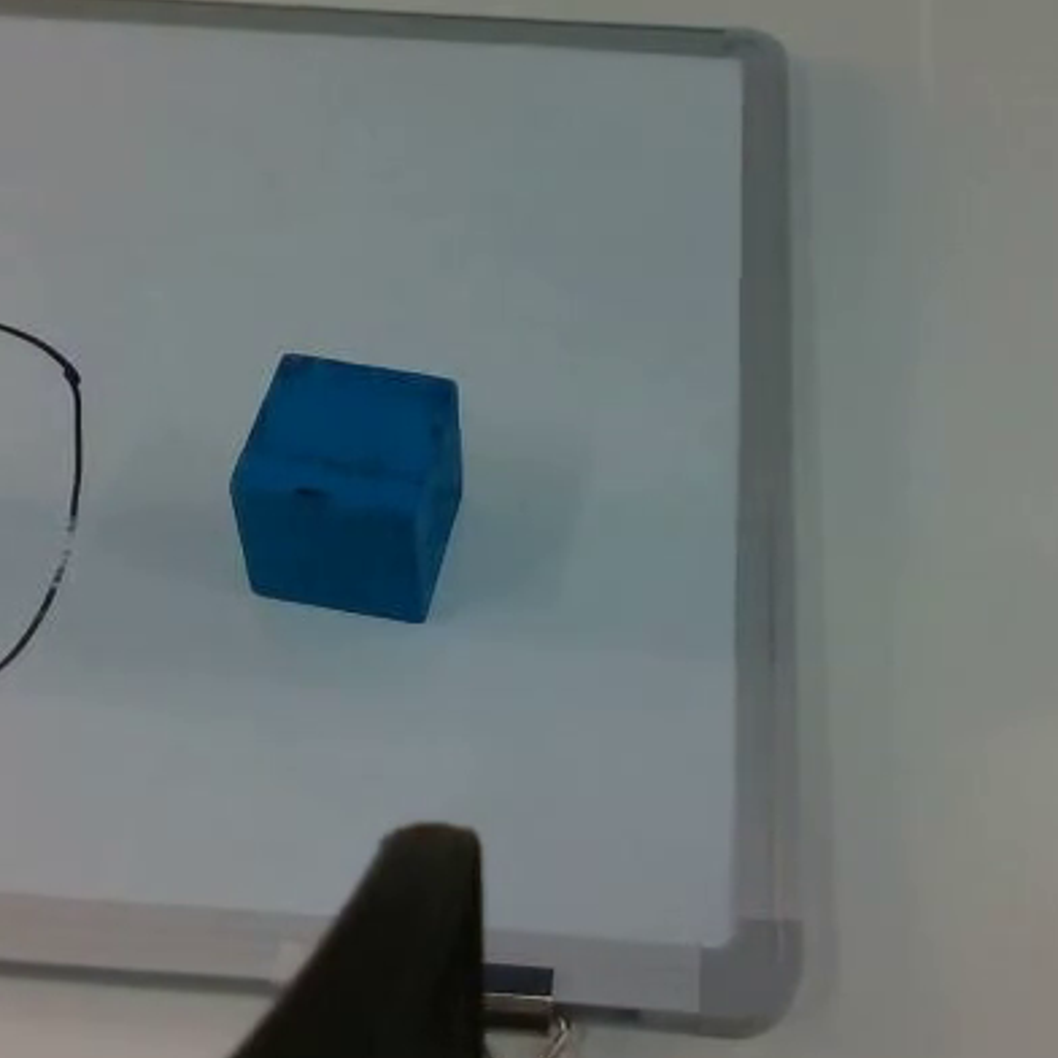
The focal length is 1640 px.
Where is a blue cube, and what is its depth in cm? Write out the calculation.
Location: (349, 465)
Opposite edges: (325, 607), (367, 368)
Size in pixels = √((367 - 325)² + (607 - 368)²) = 243 px
Real size ≈ 6.8 cm
Depth = focal length × real size / size in pixels = 1640 × 6.8 / 243 = 45.9 cm
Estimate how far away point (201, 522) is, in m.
0.483
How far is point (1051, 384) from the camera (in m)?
0.526
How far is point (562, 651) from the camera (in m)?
0.455
